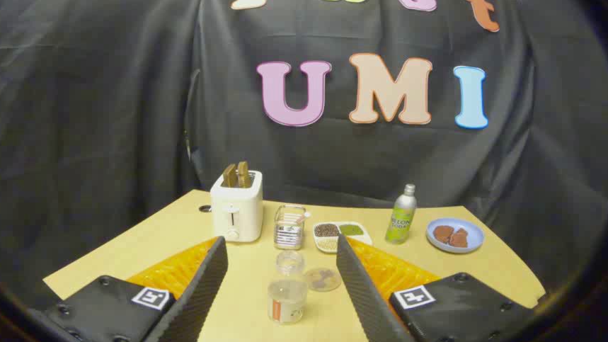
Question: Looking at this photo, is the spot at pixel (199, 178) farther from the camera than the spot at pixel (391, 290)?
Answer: yes

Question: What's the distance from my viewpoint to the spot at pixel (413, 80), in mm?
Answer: 817

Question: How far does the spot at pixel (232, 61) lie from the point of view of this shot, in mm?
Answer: 838

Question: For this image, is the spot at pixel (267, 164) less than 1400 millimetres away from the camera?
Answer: yes

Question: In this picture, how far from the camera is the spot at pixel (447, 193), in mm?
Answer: 903

